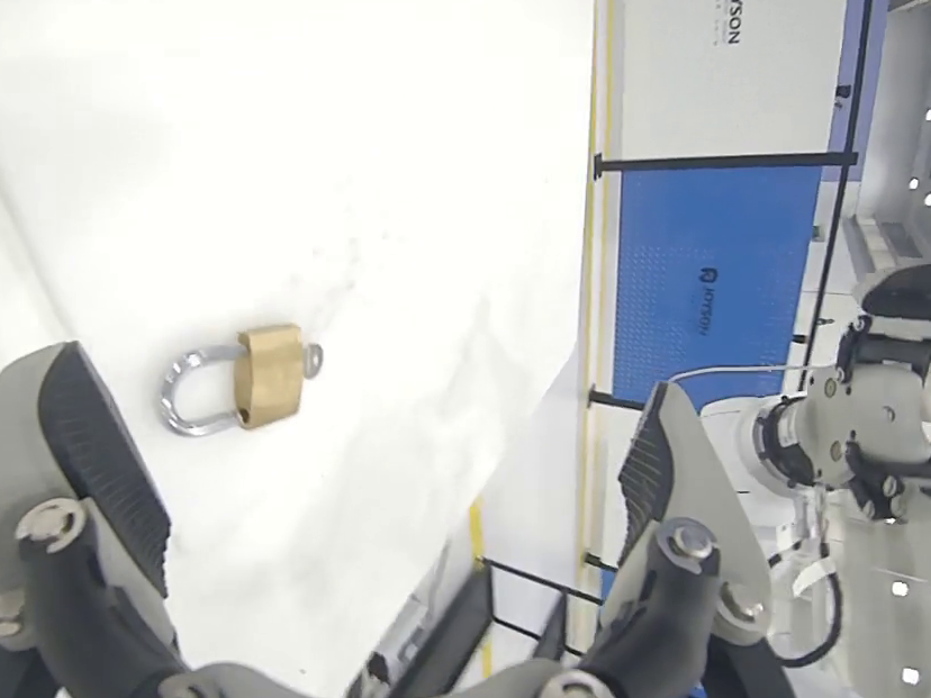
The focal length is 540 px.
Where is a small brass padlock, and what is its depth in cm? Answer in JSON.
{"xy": [273, 361], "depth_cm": 24.8}
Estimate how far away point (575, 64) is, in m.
0.565
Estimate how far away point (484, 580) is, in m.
2.617
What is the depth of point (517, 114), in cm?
45.7
